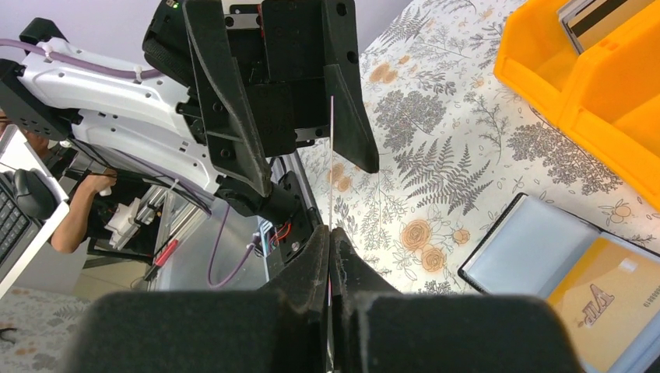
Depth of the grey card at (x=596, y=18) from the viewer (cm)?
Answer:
I'd estimate 33.4 centimeters.
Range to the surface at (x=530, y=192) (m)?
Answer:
Maybe 0.335 meters.
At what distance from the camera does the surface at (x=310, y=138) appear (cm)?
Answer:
I'd say 25.8 centimeters.
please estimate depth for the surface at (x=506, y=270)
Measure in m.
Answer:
It's roughly 0.299 meters from the lens.
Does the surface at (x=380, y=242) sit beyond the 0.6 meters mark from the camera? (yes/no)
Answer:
No.
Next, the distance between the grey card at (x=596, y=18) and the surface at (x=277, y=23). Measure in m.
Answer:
Around 0.328 meters.
